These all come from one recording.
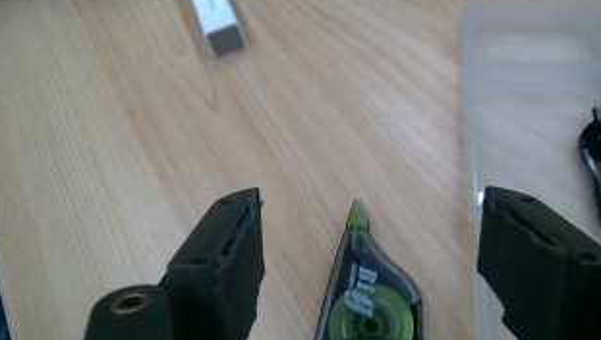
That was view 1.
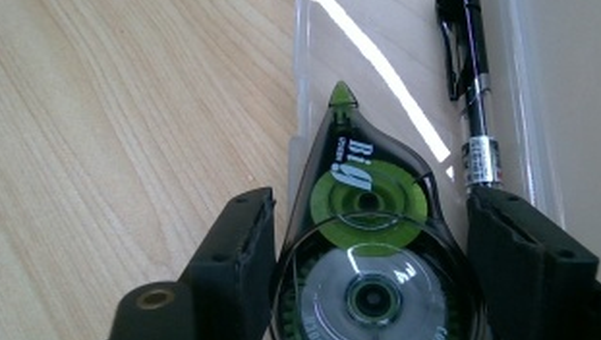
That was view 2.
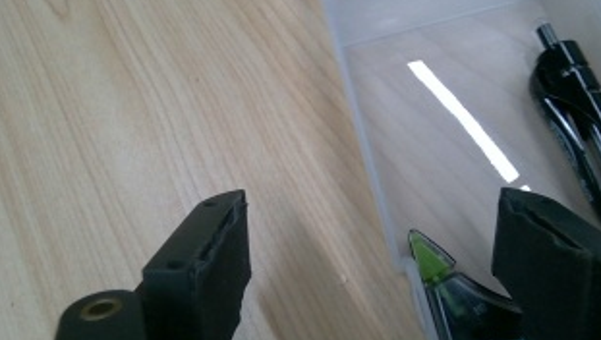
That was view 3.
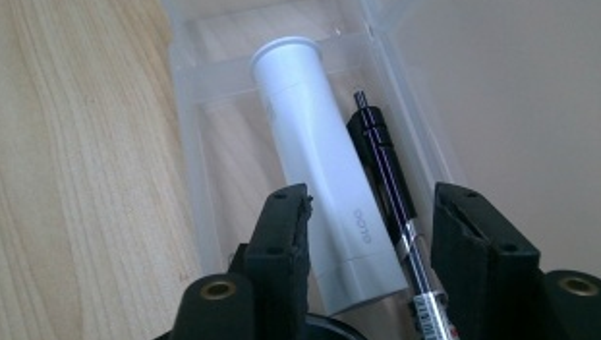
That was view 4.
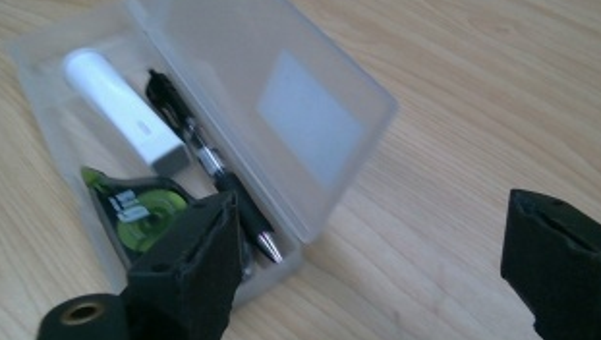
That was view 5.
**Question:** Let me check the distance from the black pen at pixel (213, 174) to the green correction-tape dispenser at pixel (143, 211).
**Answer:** 0.036 metres

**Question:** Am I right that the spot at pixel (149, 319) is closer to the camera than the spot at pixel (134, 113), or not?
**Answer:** yes

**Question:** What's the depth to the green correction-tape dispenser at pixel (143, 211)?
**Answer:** 0.191 metres

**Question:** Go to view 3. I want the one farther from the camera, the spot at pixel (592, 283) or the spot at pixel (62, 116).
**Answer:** the spot at pixel (62, 116)

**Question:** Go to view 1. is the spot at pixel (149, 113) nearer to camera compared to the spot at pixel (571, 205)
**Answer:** no

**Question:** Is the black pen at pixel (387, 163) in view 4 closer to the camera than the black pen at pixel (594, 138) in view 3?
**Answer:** no

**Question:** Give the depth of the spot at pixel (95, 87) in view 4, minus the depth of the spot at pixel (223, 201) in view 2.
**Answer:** 0.028 metres

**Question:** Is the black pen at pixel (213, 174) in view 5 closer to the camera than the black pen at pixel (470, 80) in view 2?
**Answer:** no

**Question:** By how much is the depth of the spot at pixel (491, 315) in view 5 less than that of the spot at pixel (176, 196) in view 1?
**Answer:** 0.035 metres

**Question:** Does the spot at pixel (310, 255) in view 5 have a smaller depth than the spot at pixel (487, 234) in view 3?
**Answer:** no

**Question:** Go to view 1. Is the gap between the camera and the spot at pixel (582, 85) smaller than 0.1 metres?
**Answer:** no

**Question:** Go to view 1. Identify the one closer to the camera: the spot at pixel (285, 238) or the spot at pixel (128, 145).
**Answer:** the spot at pixel (285, 238)

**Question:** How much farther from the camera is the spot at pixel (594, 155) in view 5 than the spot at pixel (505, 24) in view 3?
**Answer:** 0.081 metres

